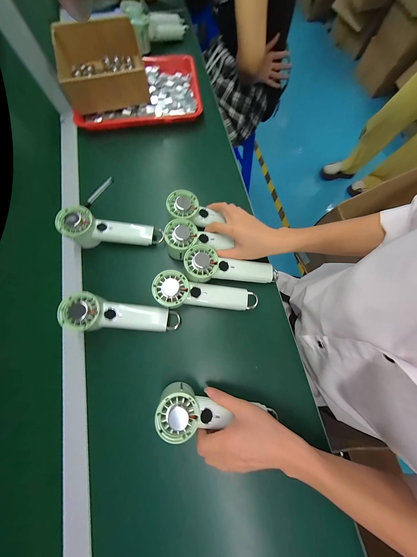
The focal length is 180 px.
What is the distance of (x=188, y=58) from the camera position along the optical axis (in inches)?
21.01

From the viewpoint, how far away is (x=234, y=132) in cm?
73.0

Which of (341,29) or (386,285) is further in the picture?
(341,29)

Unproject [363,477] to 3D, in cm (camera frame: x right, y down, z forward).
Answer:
(21.4, 27.4, 25.3)

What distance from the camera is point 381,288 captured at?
0.21m

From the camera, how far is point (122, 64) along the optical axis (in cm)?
51.5

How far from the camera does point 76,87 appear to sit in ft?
1.38

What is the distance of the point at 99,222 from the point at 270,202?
4.901 ft

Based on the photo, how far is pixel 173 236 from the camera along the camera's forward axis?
0.35 metres

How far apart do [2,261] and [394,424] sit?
0.70m

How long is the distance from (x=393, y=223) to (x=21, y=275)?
28.99 inches

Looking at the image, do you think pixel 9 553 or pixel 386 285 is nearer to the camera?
pixel 386 285

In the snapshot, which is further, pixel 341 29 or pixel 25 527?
pixel 341 29

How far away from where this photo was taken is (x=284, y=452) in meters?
0.25

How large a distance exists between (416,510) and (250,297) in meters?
0.35

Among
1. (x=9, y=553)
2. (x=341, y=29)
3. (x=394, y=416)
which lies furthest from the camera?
(x=341, y=29)

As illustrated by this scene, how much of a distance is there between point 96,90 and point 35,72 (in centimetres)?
14.0

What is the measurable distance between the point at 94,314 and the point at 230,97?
2.912 ft

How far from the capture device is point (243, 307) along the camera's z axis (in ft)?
1.16

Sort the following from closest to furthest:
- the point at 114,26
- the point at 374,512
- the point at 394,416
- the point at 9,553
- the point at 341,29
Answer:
the point at 394,416 → the point at 374,512 → the point at 114,26 → the point at 9,553 → the point at 341,29

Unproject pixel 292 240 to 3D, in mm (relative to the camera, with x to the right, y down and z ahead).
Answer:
(155, -70, 337)

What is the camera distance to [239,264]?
363mm

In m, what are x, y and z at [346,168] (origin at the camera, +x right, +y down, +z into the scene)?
(0.898, -0.715, 1.191)
